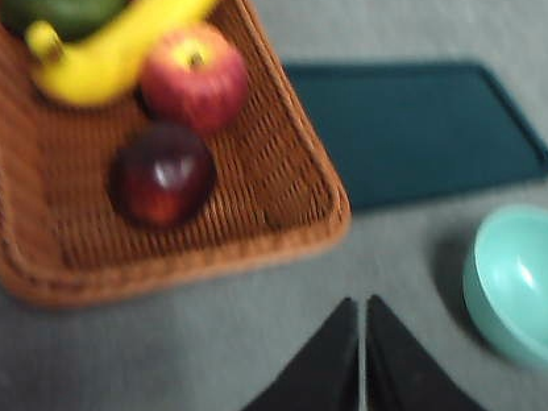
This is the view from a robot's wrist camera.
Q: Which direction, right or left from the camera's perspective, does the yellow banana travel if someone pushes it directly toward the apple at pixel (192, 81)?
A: Right.
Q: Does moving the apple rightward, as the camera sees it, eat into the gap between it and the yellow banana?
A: No.
